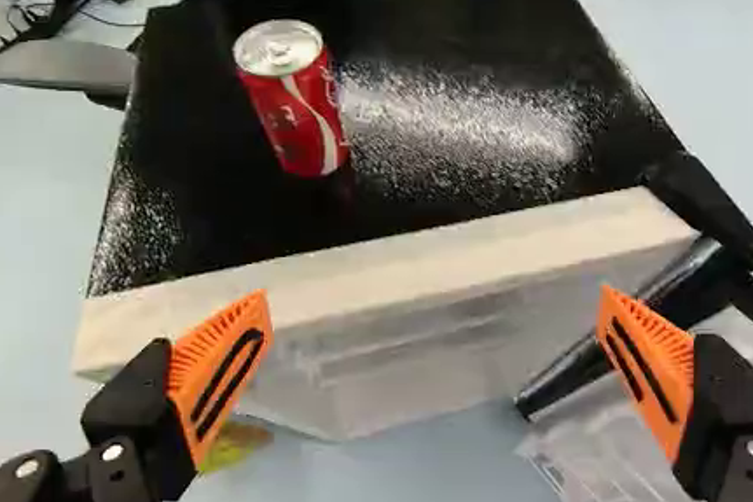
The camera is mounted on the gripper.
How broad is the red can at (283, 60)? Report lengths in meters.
0.057 m
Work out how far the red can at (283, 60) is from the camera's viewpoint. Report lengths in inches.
10.5 in
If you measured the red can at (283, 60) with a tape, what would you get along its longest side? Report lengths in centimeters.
11.6 cm
